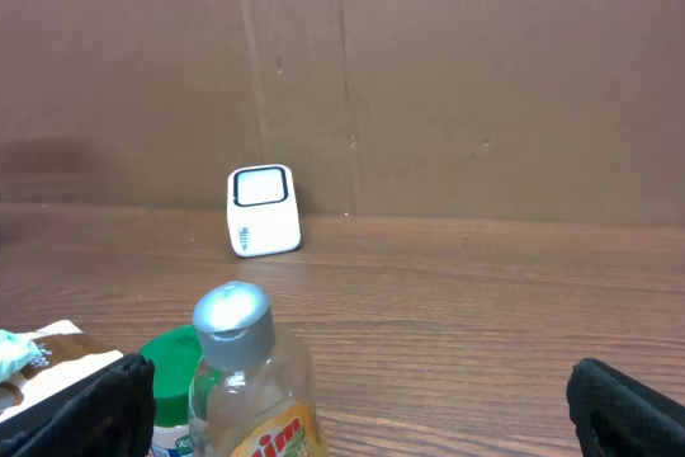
Operator: Left or right of the claw is the teal packet located at (3, 351)? Return JSON.
Robot: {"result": "left"}
Operator: Would moving the gripper 40 centimeters in its pointing direction leave it still before the teal packet located at (3, 351)? Return JSON.
Robot: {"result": false}
